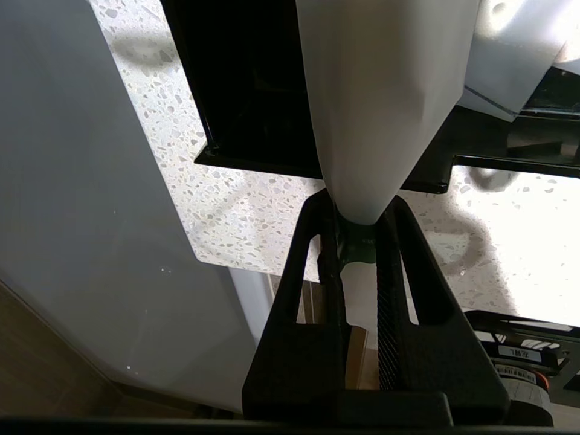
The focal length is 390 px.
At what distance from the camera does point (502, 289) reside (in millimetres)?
220

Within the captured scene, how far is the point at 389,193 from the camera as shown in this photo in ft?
0.35

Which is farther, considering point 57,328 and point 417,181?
point 57,328

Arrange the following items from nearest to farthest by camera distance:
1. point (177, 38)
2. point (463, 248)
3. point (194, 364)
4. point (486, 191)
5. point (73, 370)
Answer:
point (177, 38)
point (486, 191)
point (463, 248)
point (194, 364)
point (73, 370)

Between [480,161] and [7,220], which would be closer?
[480,161]

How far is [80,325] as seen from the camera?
1.28m

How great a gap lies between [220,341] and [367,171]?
40.23 inches

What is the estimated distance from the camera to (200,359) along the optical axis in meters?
1.17

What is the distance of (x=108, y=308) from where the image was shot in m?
1.17

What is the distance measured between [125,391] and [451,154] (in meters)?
1.95

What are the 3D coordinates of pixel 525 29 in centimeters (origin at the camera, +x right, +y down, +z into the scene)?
(6.6, -5.3, 10.6)

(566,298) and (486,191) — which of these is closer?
(486,191)

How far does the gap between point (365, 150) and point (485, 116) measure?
6.2 centimetres

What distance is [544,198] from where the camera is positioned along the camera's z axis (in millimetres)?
168

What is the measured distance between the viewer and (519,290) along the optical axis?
216 millimetres

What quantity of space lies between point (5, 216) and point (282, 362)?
1.18m

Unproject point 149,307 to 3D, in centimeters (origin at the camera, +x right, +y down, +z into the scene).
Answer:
(-36.9, 23.8, 106.5)

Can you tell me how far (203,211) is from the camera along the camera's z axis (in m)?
0.24

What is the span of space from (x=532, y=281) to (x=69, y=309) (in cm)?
131.1

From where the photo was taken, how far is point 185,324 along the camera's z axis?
1043 mm

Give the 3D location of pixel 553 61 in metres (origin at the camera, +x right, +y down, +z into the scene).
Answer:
(0.077, -0.046, 0.110)

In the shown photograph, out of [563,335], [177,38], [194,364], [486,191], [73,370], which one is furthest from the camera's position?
[73,370]

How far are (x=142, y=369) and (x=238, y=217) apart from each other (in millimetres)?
1345
